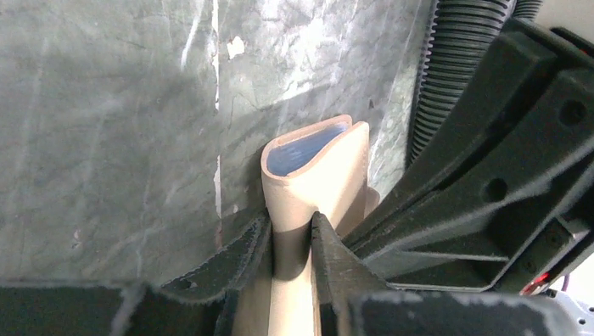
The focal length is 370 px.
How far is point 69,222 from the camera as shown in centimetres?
9.5

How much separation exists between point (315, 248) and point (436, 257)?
0.082 m

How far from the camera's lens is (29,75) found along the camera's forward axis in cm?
8.0

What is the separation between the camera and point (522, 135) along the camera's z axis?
4.61 inches

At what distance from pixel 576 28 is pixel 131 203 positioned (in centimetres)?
15.7

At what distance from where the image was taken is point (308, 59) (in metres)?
0.158

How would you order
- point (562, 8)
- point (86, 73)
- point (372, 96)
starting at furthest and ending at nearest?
point (372, 96) → point (562, 8) → point (86, 73)

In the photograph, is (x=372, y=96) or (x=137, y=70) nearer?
(x=137, y=70)

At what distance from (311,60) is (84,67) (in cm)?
9.3

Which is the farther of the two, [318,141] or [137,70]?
[318,141]

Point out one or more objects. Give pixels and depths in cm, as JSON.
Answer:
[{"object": "card holder", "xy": [312, 169], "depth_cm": 13.3}]

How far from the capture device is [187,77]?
11.2 centimetres

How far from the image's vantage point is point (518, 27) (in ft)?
0.422

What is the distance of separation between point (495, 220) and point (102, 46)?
15.1 centimetres

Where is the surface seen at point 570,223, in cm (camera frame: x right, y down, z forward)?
(10.2, 2.1, 13.0)

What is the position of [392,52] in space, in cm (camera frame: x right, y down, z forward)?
(5.9, -7.1, 22.4)

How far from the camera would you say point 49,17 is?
81 mm

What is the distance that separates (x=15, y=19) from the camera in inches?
3.01
